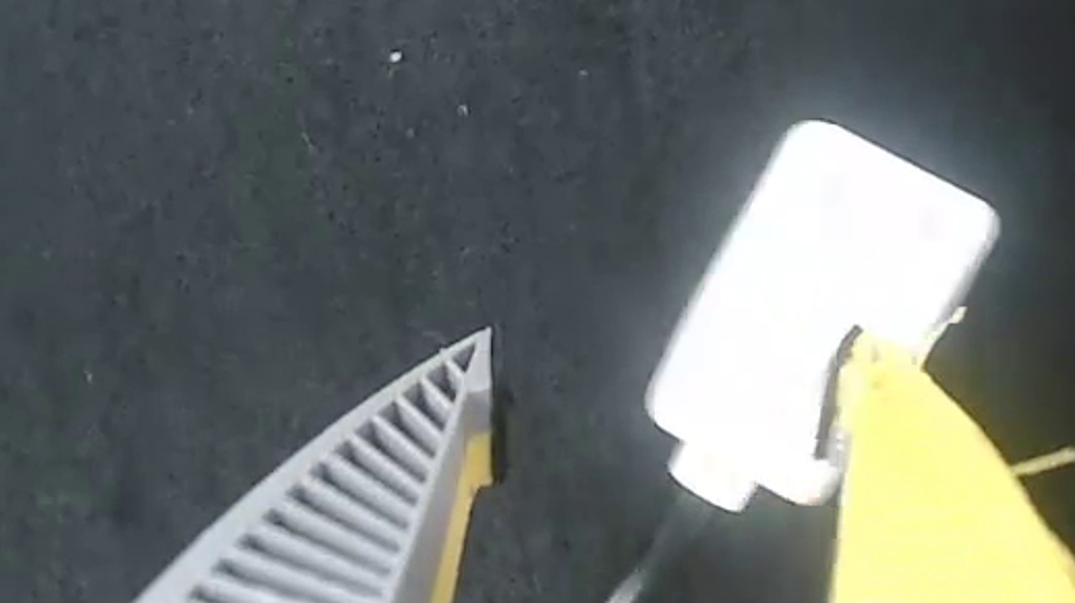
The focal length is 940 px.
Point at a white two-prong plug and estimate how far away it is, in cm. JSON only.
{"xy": [819, 291], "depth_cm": 11.5}
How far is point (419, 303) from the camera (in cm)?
14.5
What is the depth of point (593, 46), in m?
0.140
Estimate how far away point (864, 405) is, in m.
0.110
